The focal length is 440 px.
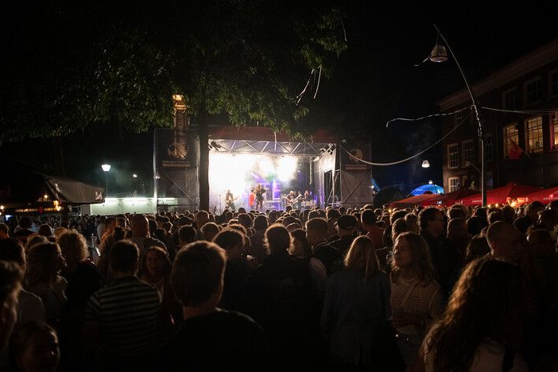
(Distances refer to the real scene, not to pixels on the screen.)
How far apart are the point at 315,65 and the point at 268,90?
5.56 feet

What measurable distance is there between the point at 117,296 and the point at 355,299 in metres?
2.16

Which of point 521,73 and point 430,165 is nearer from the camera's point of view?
point 521,73

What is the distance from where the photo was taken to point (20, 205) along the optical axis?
7142mm

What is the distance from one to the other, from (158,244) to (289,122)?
8.86m

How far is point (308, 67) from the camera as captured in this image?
1375cm

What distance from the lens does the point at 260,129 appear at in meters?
25.0

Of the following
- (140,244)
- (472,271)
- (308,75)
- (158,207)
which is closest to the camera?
(472,271)

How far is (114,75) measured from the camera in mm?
10983

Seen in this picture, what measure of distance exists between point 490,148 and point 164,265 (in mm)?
30258

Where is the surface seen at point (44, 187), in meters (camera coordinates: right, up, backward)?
(-3.42, -0.02, -6.39)

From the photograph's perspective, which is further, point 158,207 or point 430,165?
point 430,165

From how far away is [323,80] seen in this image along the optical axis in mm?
25034

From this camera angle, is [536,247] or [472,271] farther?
[536,247]

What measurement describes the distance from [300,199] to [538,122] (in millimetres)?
14760

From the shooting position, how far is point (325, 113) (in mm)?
24854

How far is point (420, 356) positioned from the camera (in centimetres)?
245

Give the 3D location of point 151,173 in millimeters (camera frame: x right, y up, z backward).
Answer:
(-14754, 1427, -50785)

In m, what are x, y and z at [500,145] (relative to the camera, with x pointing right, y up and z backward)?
(14.69, 2.72, -29.23)

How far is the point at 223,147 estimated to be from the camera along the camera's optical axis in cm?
2696

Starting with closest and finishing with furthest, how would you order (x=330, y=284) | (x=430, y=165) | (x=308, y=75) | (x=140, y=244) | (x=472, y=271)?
(x=472, y=271) < (x=330, y=284) < (x=140, y=244) < (x=308, y=75) < (x=430, y=165)

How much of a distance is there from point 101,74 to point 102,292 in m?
8.69

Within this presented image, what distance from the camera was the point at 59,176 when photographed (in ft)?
24.1
